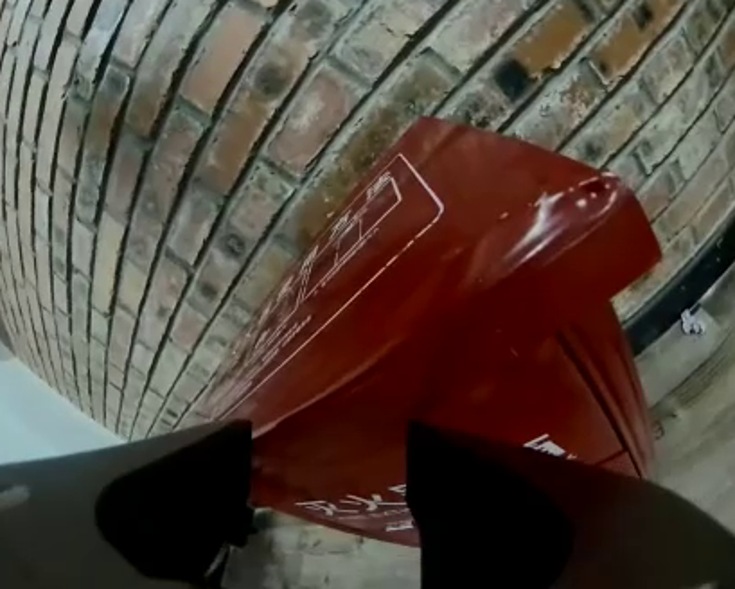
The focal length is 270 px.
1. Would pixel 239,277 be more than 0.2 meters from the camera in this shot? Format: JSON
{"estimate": true}
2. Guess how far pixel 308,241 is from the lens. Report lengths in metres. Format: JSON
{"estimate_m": 0.303}
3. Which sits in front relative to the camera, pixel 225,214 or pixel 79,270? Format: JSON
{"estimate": "pixel 225,214"}
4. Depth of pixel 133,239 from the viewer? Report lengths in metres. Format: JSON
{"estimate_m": 0.300}
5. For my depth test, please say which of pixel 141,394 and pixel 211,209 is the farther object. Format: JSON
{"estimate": "pixel 141,394"}
